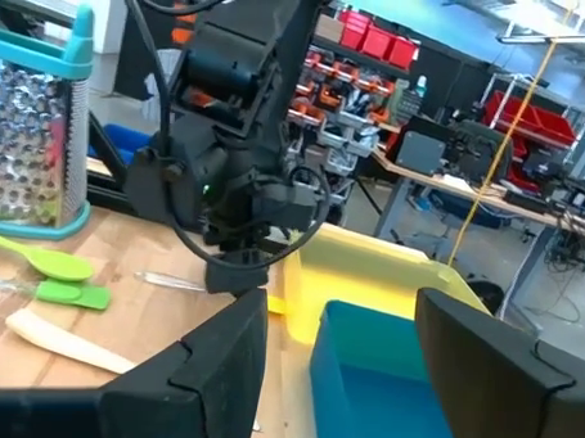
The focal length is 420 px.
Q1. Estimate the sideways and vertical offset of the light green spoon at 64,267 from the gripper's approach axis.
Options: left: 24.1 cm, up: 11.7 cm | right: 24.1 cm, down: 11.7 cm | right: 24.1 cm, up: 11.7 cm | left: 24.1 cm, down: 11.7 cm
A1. left: 24.1 cm, down: 11.7 cm

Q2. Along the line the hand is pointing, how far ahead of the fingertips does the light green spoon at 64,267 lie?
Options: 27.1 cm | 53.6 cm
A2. 27.1 cm

